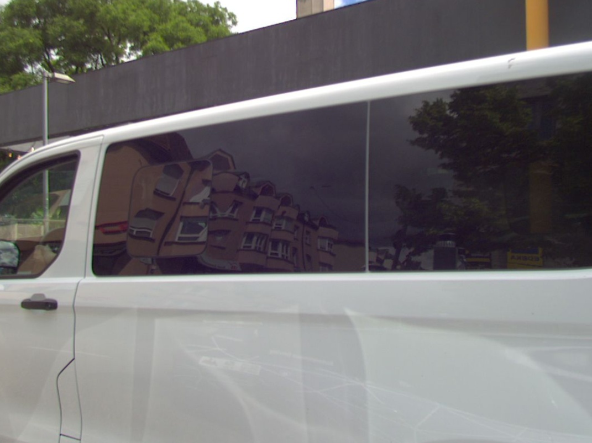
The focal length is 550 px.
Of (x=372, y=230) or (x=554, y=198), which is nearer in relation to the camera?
(x=554, y=198)

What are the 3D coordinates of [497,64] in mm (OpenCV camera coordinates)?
(530, -402, 1502)

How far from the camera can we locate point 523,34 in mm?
1550

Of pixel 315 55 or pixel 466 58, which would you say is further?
pixel 315 55

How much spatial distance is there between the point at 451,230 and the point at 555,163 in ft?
0.94

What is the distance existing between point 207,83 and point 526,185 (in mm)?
1146

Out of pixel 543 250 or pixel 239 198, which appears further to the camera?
pixel 239 198

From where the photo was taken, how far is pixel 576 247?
1.35 m

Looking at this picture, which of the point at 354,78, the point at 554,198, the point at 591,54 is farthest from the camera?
the point at 354,78

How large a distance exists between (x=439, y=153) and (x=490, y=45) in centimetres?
31

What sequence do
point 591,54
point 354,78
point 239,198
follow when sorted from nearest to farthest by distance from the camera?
point 591,54, point 354,78, point 239,198

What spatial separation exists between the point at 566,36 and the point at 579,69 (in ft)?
0.76

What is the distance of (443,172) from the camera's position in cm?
156

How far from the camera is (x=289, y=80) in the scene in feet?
6.26

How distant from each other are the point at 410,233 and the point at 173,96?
1.06 meters

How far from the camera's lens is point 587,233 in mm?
1389

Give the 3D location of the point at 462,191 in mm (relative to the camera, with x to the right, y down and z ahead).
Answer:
(436, -78, 1492)

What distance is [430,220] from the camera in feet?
5.01

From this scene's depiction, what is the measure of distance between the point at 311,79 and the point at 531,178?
2.13 feet

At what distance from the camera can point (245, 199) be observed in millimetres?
1892

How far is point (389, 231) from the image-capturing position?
5.23 feet

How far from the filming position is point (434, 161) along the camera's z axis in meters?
1.56

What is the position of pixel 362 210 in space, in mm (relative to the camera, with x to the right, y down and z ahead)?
(193, -32, 1642)
